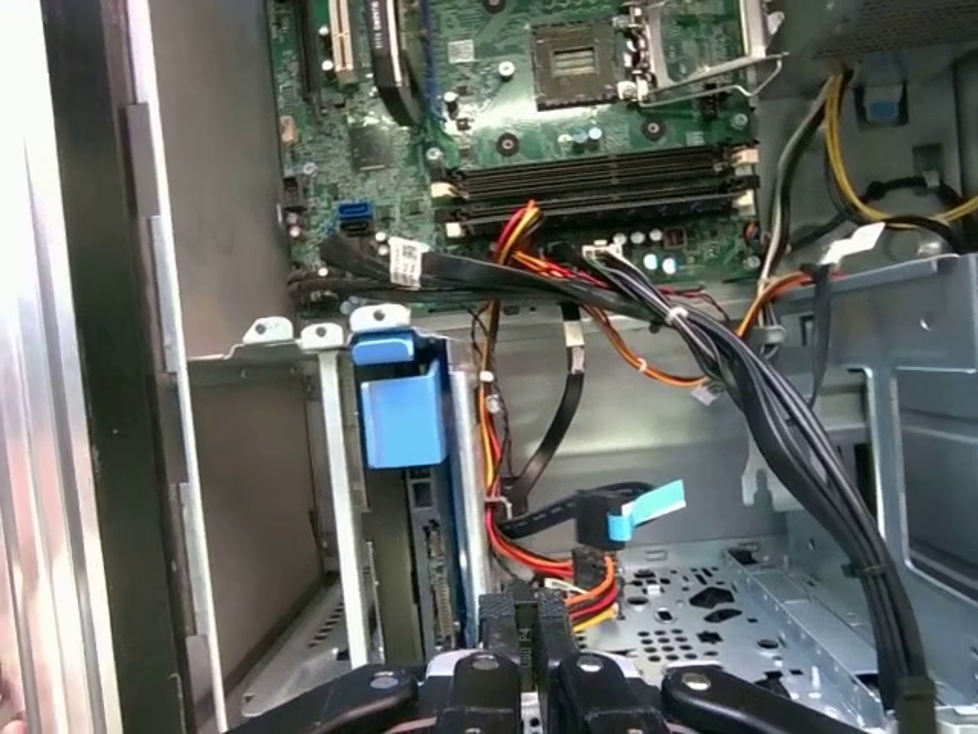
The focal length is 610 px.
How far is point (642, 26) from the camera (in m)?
0.30
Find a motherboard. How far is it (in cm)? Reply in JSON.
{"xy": [433, 115], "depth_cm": 30.9}
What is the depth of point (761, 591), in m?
0.26
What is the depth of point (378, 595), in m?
0.19
